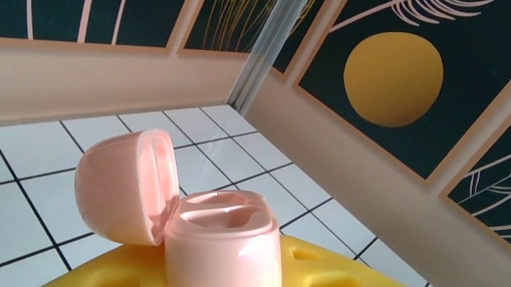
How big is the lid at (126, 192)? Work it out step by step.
Actual size ≈ 2.0 cm
Endpoints: (123, 136), (130, 243)
Apparent size = sqrt((130 - 123)^2 + (243 - 136)^2) = 107 px
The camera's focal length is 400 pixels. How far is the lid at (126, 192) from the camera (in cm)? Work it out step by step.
Distance from the camera = focal length * actual size / apparent size = 400 * 2.0 / 107 = 7.5 cm
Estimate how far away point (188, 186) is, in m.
0.582
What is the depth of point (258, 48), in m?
0.878
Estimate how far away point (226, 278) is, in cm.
6.3
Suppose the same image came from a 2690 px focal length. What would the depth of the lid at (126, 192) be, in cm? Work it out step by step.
Distance from the camera = focal length * actual size / apparent size = 2690 * 2.0 / 107 = 50.3 cm
